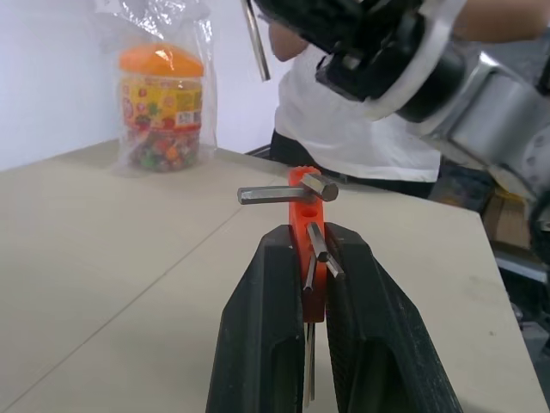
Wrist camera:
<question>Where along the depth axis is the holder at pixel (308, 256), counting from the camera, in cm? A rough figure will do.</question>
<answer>Somewhere near 8 cm.</answer>
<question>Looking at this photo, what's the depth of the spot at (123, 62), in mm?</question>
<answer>The spot at (123, 62) sits about 563 mm away.</answer>
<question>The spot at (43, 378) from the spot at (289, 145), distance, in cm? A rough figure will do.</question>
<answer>Approximately 61 cm.</answer>
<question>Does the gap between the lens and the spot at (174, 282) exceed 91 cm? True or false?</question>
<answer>false</answer>
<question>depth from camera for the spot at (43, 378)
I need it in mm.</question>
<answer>Looks like 259 mm.</answer>
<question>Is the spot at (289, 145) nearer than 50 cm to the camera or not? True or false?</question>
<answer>false</answer>
